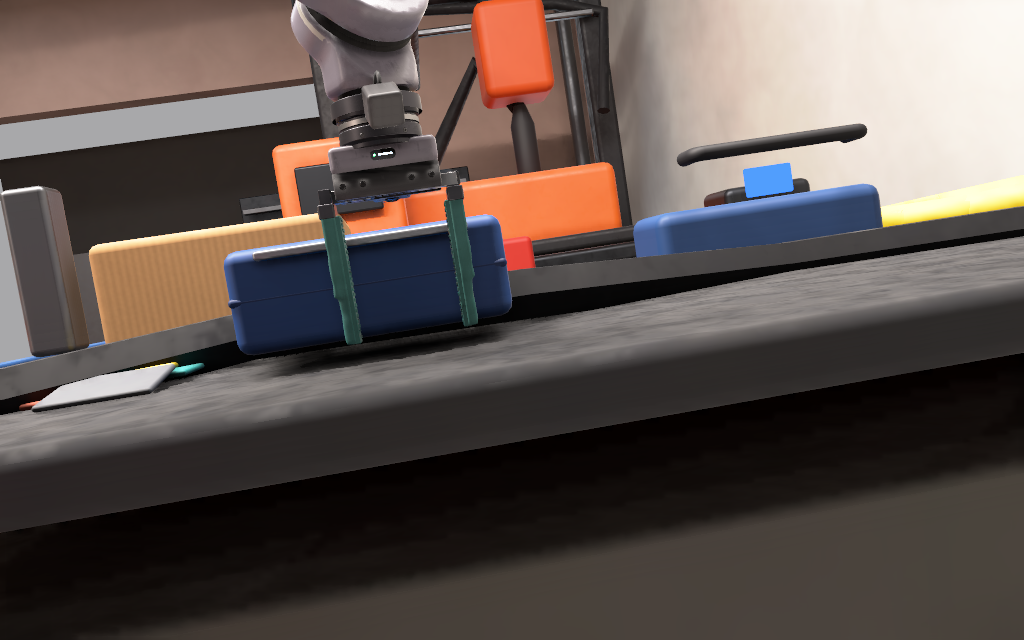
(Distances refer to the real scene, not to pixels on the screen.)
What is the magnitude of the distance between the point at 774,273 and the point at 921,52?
125.7 cm

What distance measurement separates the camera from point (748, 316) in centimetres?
59.0

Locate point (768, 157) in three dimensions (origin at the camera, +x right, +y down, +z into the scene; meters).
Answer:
(0.893, -0.566, 2.822)

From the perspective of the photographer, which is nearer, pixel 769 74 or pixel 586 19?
pixel 769 74

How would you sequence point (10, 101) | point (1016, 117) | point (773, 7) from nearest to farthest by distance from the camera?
1. point (1016, 117)
2. point (773, 7)
3. point (10, 101)

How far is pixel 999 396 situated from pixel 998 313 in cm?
27.4

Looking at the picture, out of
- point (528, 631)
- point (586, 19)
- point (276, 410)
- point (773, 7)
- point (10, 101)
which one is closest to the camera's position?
point (276, 410)

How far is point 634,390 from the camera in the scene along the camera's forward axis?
0.517m

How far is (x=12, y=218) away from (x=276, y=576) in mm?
584

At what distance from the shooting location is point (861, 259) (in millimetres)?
1011

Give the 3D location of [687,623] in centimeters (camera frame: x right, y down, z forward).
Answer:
(12.0, 20.8, 55.5)

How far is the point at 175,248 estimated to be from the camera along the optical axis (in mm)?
1163

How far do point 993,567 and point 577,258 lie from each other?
2419 mm

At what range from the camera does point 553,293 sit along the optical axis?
2.762ft

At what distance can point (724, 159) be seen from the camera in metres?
3.219

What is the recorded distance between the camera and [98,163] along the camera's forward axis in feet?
19.261

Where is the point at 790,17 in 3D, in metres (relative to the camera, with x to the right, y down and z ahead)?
(0.862, -0.937, 2.511)

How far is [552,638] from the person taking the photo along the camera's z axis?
54.6 centimetres

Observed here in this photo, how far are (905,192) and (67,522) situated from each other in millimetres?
1984

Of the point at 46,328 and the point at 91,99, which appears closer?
the point at 46,328

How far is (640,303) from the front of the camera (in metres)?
0.872

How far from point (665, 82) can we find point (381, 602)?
3.582 m

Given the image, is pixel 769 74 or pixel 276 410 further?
pixel 769 74
